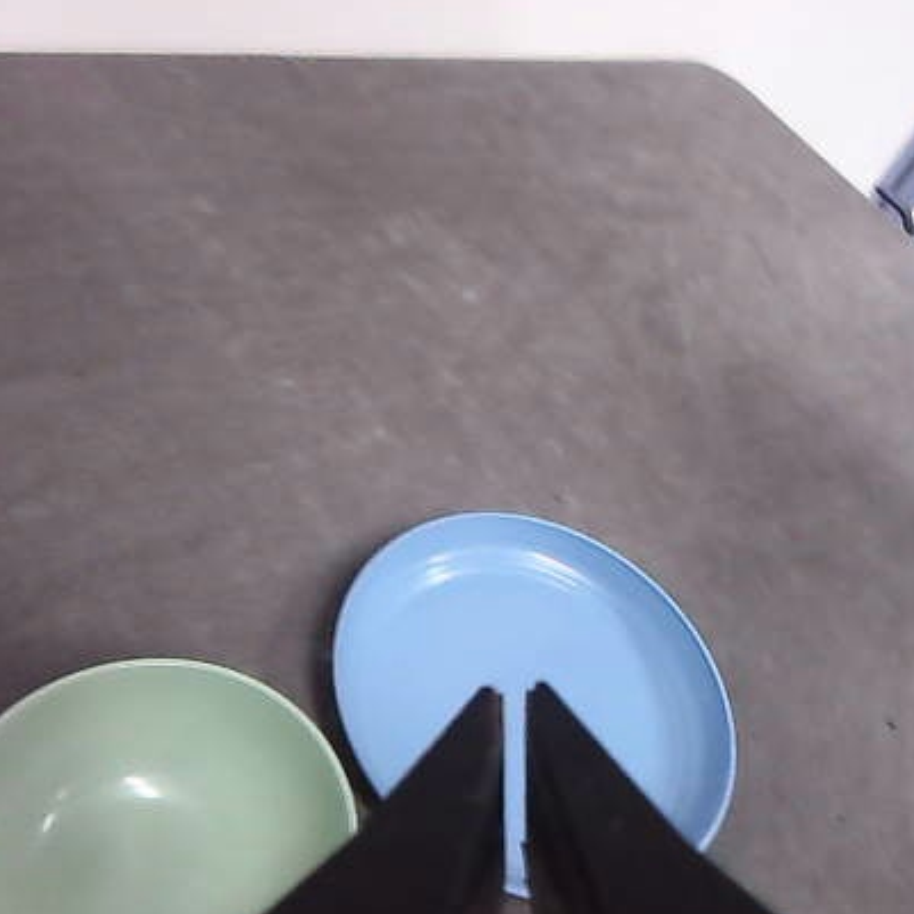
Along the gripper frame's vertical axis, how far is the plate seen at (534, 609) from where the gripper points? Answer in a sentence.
For the arm to point straight at the plate seen at (534, 609), its up/down shift in the tool frame is 18.5 cm down.

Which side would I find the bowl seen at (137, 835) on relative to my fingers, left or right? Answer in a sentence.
The lateral correction needed for the bowl seen at (137, 835) is to the left.

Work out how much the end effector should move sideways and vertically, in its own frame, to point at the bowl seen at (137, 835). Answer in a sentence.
Aligning the claw with the bowl seen at (137, 835) in gripper coordinates takes 14.5 cm left and 19.9 cm down.

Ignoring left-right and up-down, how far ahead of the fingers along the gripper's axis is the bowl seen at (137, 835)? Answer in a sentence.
Along the tool axis, the bowl seen at (137, 835) sits beyond the tool tip by 21.7 cm.

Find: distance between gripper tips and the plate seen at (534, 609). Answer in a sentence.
The gap from the gripper tips to the plate seen at (534, 609) is around 41.5 cm.

